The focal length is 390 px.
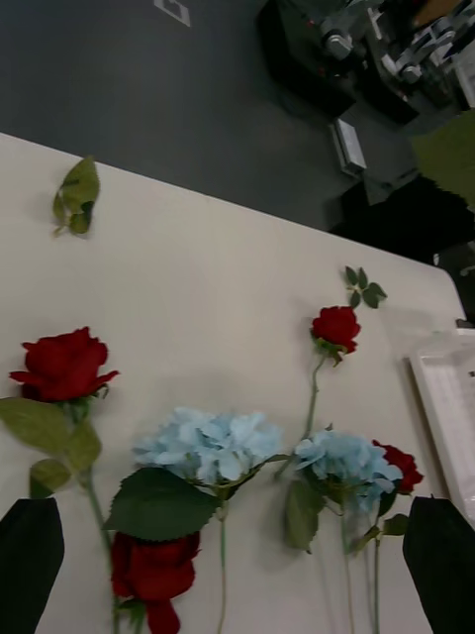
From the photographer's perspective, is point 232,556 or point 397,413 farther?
point 397,413

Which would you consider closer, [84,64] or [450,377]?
[450,377]

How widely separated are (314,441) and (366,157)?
9.593 feet

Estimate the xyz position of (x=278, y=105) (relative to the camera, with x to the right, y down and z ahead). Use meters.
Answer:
(0.267, -1.311, 2.386)

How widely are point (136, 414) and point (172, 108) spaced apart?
5.666ft

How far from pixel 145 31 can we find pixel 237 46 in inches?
28.06

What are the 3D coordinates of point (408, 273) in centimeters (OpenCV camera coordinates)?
(43.8, -11.0, 97.9)

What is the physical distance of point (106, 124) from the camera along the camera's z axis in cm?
150.7

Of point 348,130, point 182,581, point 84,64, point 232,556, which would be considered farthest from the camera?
point 348,130

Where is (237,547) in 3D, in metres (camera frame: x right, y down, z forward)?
(0.003, 0.269, 0.450)

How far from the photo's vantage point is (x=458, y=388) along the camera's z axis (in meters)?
0.922

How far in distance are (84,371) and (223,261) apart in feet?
0.978

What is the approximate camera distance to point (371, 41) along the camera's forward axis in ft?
12.013

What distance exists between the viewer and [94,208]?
0.486 m

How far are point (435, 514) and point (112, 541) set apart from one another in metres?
0.367

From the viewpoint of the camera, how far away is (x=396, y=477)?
0.526 meters

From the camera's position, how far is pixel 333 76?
259.1 cm

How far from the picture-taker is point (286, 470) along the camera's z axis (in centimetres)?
53.2

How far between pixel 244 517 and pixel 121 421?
7.66 inches

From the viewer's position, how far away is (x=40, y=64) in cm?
141.1

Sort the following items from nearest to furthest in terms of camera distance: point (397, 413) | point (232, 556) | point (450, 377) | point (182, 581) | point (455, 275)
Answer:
point (182, 581) < point (232, 556) < point (397, 413) < point (450, 377) < point (455, 275)

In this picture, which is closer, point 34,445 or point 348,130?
point 34,445

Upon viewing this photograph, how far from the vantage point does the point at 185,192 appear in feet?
1.943
